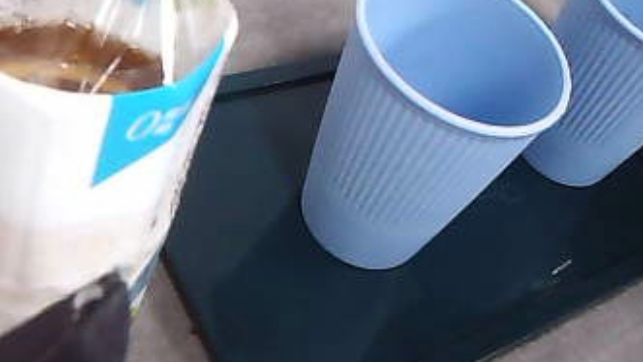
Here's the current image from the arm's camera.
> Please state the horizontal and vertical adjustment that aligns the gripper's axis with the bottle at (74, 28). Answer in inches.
2.5 inches to the left, 0.9 inches up.
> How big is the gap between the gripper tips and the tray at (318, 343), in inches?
8.9 inches.
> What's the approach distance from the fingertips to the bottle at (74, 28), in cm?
5.0 centimetres.
